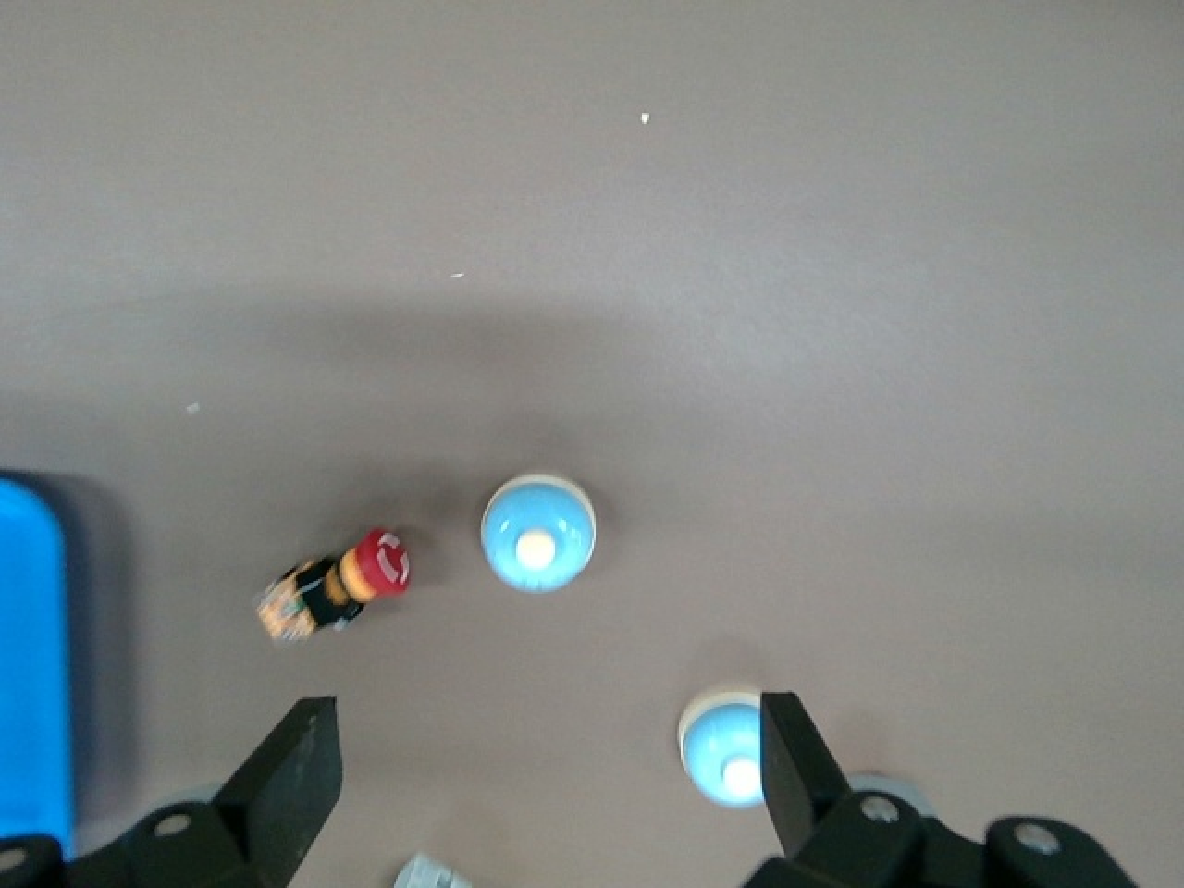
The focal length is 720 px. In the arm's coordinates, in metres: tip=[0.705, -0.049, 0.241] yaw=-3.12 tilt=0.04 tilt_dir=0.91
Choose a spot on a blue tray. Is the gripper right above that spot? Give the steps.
Blue tray: pixel (34, 642)
Where the gripper would land: (585, 486)
Offset right in the image ≈ -0.333 m
Offset up in the image ≈ -0.093 m
Image right, in the arm's axes = (cos(yaw), sin(yaw)) = (cos(-3.12), sin(-3.12)) = (-1.000, -0.022)
Image up, in the arm's axes = (-sin(yaw), cos(yaw)) = (0.022, -1.000)
Move = offset right · image right + offset up · image up = -0.333 · (-1.000, -0.022) + (-0.093) · (0.022, -1.000) = (0.331, 0.100) m
New position = tip + move = (0.705, -0.049) + (0.331, 0.100) = (1.036, 0.051) m
Distance to move = √(0.331² + 0.100²) = 0.346 m
Lined up (within 0.02 m)? 0.346 ≥ 0.02, so no
